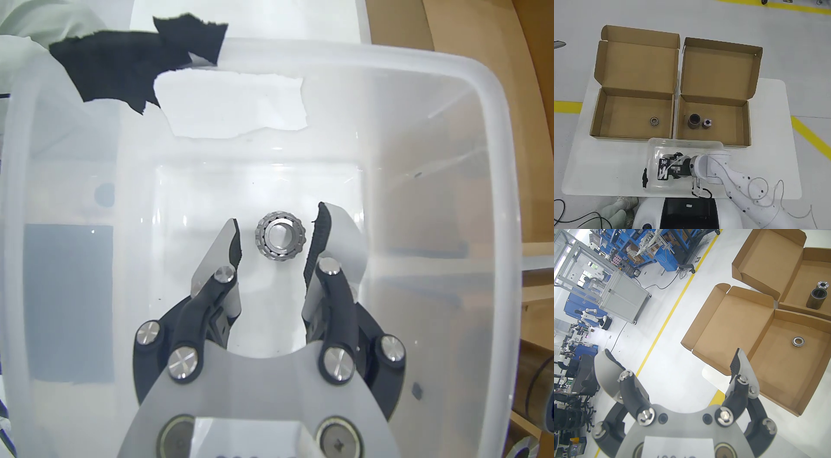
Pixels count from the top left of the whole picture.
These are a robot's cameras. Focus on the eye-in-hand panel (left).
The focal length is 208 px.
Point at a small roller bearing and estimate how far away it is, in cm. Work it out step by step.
Pixel: (280, 241)
Endpoints: (281, 211), (281, 261)
Apparent size = 261 - 211 = 50 px
Physical size ≈ 3.7 cm
Depth = focal length * physical size / apparent size = 208 * 3.7 / 50 = 15.4 cm
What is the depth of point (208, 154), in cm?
16.6
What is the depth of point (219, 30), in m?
0.07
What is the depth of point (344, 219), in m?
0.10
